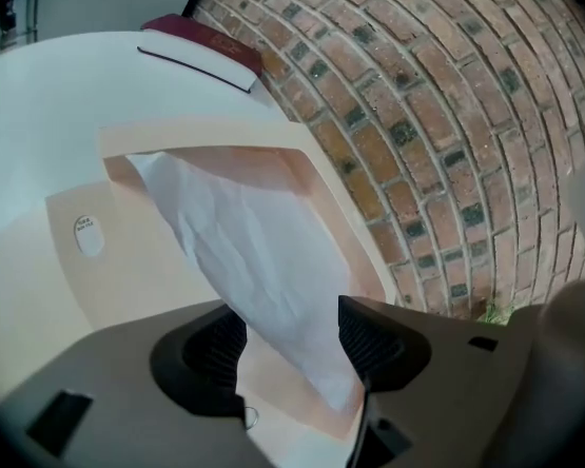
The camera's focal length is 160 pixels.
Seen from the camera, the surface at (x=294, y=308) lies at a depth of 175 mm.
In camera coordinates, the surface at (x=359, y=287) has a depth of 243 mm.
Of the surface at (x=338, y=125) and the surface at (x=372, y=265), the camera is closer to the surface at (x=372, y=265).
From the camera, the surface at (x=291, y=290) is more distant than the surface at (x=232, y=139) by 65 mm.
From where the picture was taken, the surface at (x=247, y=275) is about 153 mm away.
